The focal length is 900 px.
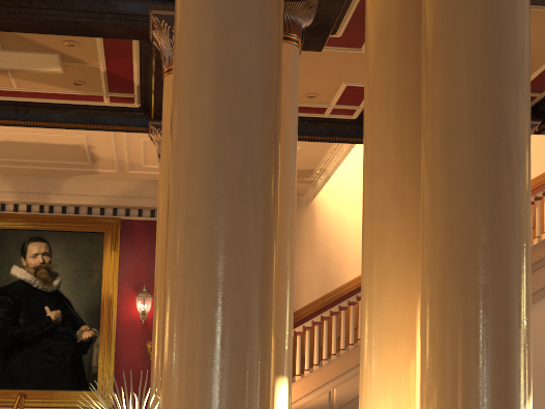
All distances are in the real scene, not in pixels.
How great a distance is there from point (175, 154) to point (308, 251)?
14.4 metres

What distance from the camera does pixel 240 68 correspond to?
2.80 metres

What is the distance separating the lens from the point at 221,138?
2.74m

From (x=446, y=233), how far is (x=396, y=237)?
80cm

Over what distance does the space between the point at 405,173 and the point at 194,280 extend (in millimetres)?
1328

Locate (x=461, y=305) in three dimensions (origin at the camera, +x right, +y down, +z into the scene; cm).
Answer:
(59, 31, 275)

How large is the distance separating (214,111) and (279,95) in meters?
0.25

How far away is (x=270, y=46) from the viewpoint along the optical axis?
288 cm

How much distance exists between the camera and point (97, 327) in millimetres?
15989

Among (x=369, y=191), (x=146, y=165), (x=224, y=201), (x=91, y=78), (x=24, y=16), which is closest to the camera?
(x=224, y=201)

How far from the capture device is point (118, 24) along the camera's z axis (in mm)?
9063

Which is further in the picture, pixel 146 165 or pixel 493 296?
pixel 146 165

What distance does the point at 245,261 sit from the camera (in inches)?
105

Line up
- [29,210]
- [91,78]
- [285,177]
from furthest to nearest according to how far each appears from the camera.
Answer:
1. [29,210]
2. [91,78]
3. [285,177]

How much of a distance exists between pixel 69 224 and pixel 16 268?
1237 mm

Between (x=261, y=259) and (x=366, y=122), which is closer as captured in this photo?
(x=261, y=259)

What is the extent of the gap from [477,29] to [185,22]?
0.92 meters

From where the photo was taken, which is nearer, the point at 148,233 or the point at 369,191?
the point at 369,191

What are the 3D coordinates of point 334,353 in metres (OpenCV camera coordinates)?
(0.93, 2.15, 12.87)

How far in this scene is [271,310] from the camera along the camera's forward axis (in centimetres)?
273

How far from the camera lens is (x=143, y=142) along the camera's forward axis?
14.0 meters

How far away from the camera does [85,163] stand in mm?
15213

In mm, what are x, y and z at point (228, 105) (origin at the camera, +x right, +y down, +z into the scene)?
(-138, -293, 2766)
